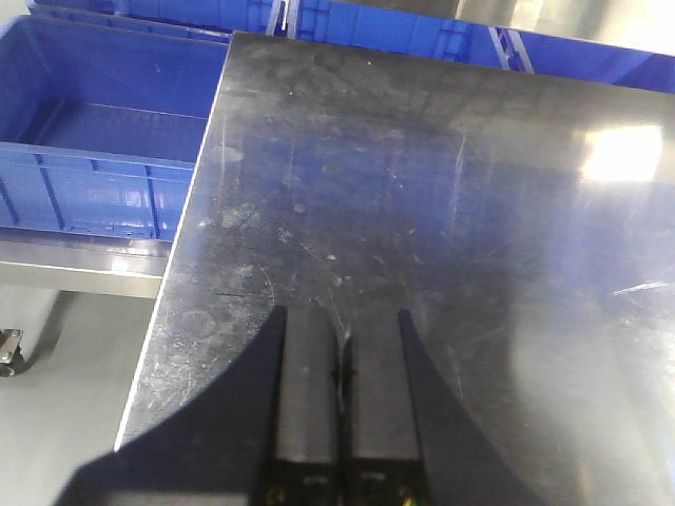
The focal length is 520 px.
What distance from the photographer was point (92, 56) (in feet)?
3.019

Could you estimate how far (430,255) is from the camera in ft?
1.087

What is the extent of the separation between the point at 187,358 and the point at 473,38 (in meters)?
0.865

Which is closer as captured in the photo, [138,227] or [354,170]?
[354,170]

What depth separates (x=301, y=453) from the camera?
0.249 ft

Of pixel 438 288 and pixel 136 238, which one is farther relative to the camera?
pixel 136 238

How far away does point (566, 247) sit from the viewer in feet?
1.163

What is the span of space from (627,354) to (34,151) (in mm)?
669

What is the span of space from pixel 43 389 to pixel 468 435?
1130 mm

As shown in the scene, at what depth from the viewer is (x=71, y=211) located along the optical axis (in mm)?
761

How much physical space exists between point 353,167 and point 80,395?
885 mm

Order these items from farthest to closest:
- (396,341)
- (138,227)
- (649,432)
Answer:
(138,227)
(649,432)
(396,341)

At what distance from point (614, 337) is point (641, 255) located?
0.083 meters

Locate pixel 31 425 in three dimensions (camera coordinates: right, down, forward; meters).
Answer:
(-0.532, 0.360, 0.971)

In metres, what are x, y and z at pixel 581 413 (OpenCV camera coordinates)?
(0.132, 0.095, 0.272)

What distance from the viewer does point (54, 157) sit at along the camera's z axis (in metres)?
0.674

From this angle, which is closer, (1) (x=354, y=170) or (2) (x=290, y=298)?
(2) (x=290, y=298)

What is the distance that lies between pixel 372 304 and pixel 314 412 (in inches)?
8.63

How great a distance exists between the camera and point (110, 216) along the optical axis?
2.535 ft

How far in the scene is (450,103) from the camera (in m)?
0.452

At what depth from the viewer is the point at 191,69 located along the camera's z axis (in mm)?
936

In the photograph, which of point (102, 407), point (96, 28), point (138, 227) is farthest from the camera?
point (102, 407)

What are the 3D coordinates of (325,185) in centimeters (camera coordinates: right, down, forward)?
(0.1, -3.0, 36.2)
